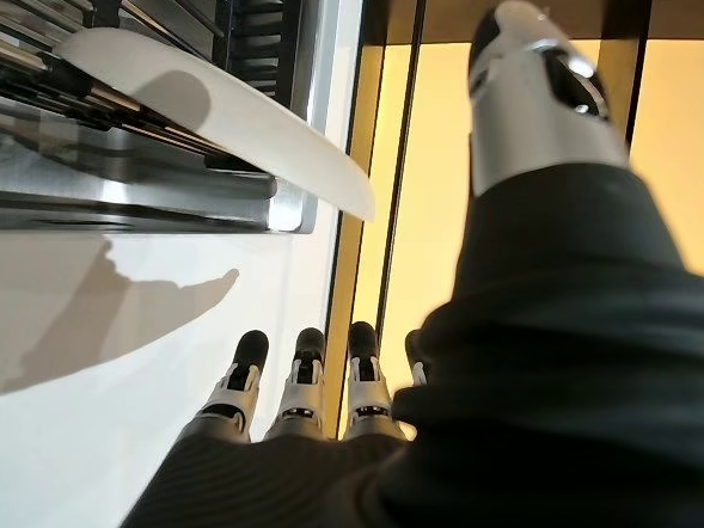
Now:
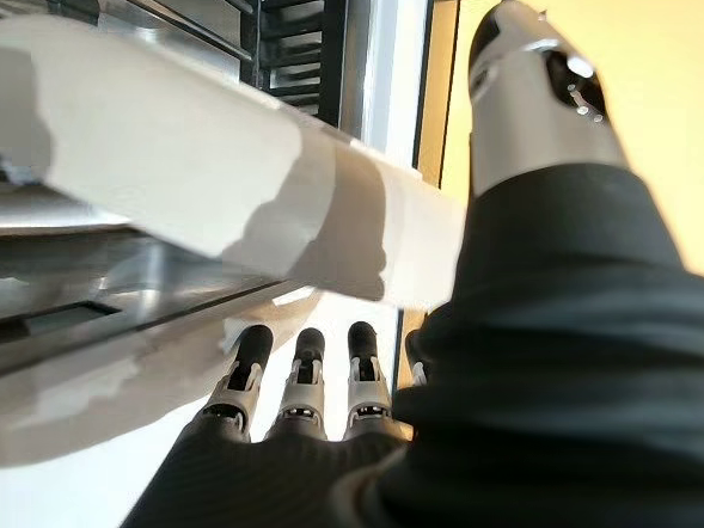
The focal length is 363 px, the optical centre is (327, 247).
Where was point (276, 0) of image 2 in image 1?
[243, 30]
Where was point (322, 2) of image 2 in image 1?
[279, 36]
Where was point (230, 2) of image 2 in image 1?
[207, 27]
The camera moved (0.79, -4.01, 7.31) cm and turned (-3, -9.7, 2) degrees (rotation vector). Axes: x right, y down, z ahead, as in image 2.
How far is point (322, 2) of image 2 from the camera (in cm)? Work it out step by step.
Match in image 1: (279, 36)
Lens distortion: small
Corrected for the turn = (279, 36) rotated by (3, 9.7, -2) degrees = (332, 13)
Parallax in y = 13 - 2 = 11 px
Pixels from centre = 13 - 247 = -234 px
Depth = (focal length * move down - pixels from centre * move ahead) / parallax = (363 * (-4.01) - (-234) * 7.31) / 11 = (-1455.63 - (-1710.54)) / 11 = 254.91 / 11 = 23.2 cm
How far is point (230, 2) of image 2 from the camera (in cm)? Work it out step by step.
Match in image 1: (207, 27)
Lens distortion: small
Corrected for the turn = (207, 27) rotated by (3, 9.7, -2) degrees = (262, 14)
Parallax in x = 262 - 230 = 32 px
Pixels from centre = 262 - 327 = -65 px
Depth = (focal length * move right - pixels from centre * move ahead) / parallax = (363 * 0.79 - (-65) * 7.31) / 32 = (286.77 - (-475.15)) / 32 = 761.92 / 32 = 23.8 cm
